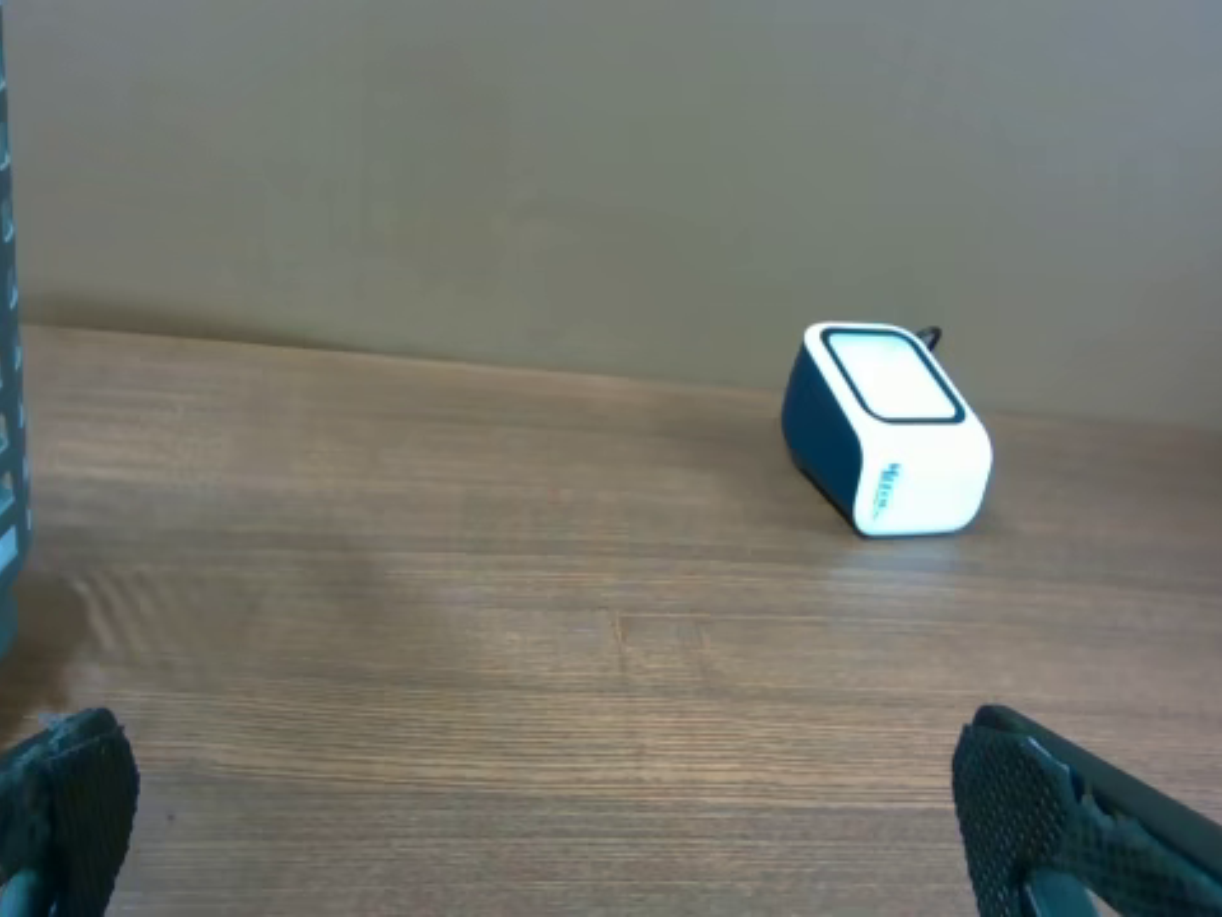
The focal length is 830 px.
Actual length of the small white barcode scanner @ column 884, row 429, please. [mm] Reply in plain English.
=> About 143 mm, I think.
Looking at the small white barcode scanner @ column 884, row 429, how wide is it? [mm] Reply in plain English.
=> My estimate is 97 mm.
